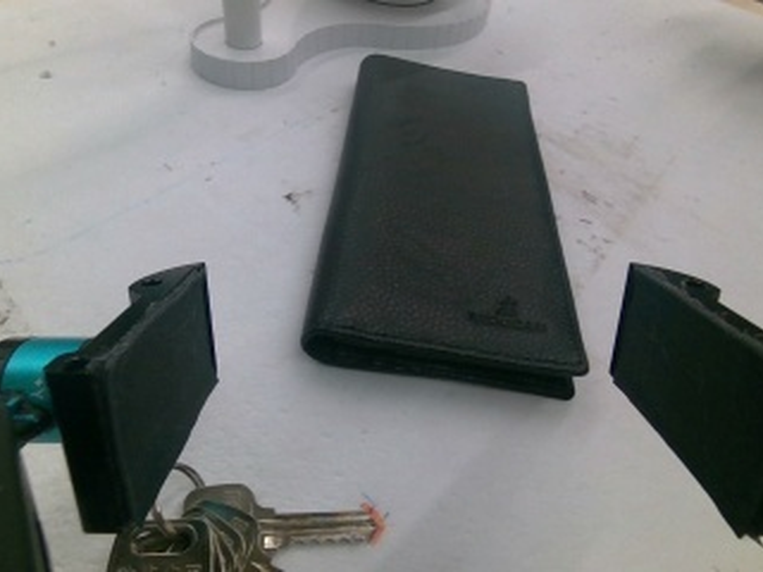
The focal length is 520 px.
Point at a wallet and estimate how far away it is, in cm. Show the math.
Location: (447, 225)
Edge pixels: (332, 205), (561, 250)
Size in pixels = sqrt((561 - 332)^2 + (250 - 205)^2) = 233 px
Actual size ≈ 9.2 cm
Distance = focal length * actual size / size in pixels = 520 * 9.2 / 233 = 20.5 cm
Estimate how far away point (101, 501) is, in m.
0.070
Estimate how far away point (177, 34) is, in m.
0.309
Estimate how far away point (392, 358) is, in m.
0.172
